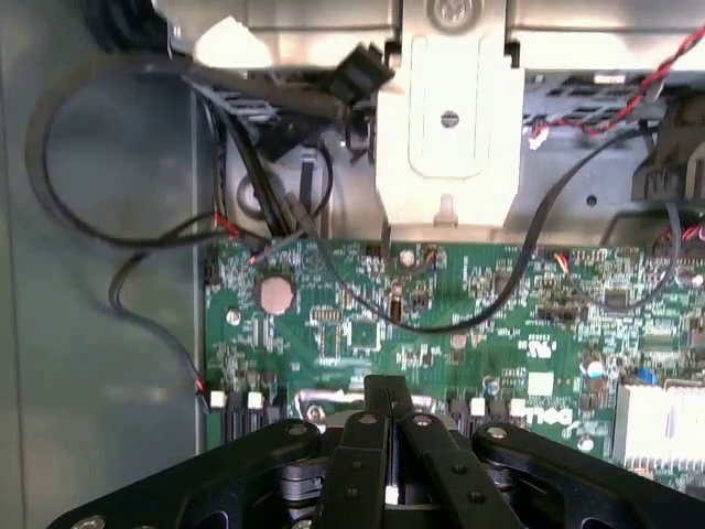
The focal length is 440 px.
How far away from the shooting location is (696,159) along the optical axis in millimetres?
155

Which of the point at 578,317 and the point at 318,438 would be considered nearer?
the point at 318,438

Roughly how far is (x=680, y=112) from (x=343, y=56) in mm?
132

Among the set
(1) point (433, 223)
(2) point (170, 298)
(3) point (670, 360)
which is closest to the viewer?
(1) point (433, 223)

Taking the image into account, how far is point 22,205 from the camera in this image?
0.12m

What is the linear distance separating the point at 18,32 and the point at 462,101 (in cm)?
13.3

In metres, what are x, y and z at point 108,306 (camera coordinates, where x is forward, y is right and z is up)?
(0.158, -0.090, -0.014)

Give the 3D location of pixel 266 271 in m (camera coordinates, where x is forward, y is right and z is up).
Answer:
(0.238, -0.047, -0.001)

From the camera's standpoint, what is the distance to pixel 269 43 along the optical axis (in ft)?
0.48

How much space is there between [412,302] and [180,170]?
13.7 centimetres

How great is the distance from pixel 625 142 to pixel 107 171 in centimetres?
25.3

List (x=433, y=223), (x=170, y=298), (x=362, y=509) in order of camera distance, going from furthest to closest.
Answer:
(x=170, y=298), (x=433, y=223), (x=362, y=509)

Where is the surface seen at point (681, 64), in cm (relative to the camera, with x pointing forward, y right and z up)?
(14.3, 10.9, 6.8)

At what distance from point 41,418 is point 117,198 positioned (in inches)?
3.22

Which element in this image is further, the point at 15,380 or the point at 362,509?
the point at 15,380

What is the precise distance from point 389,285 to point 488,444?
139 millimetres

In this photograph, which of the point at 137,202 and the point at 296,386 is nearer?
the point at 137,202

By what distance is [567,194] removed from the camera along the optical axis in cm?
23.8

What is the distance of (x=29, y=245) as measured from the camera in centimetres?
12.6

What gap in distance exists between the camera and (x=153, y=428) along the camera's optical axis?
195 mm

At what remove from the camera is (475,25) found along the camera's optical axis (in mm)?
141

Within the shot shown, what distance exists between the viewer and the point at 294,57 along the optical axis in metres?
0.15

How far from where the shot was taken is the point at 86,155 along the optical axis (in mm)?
150
